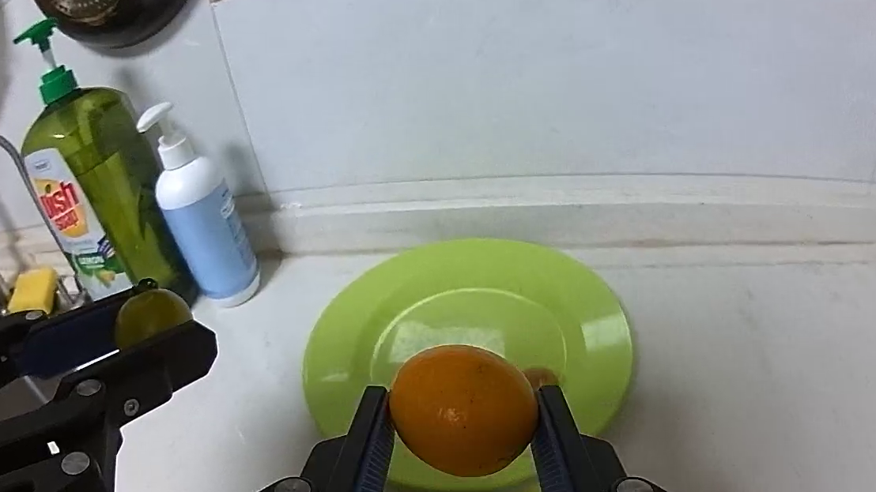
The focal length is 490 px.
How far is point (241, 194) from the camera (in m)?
0.432
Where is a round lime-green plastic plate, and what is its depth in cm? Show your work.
Position in the image: (518, 299)
Opposite edges: (310, 338), (630, 336)
Size in the image = sqrt((630 - 310)^2 + (338 - 336)^2) = 320 px
Physical size: about 21.9 cm
Depth = focal length * physical size / size in the image = 490 * 21.9 / 320 = 33.5 cm
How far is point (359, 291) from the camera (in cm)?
36.8
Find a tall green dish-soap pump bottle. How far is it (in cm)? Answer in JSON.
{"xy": [92, 167], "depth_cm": 28.7}
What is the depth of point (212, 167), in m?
0.344
